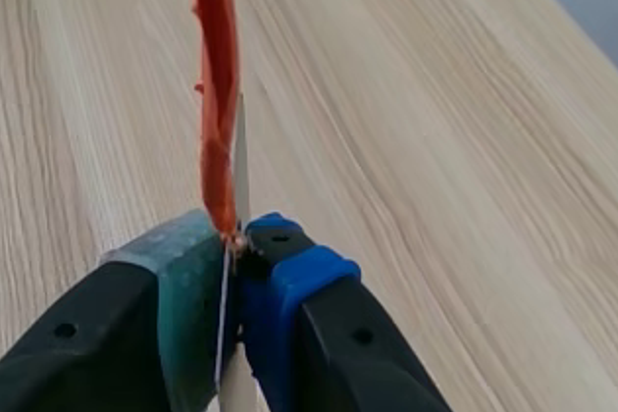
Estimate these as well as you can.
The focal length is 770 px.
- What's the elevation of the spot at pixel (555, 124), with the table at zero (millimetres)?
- 0 mm
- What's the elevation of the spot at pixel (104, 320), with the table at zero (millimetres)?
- 309 mm
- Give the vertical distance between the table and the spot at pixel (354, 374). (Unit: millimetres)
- 313 mm
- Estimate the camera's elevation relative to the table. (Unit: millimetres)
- 388 mm
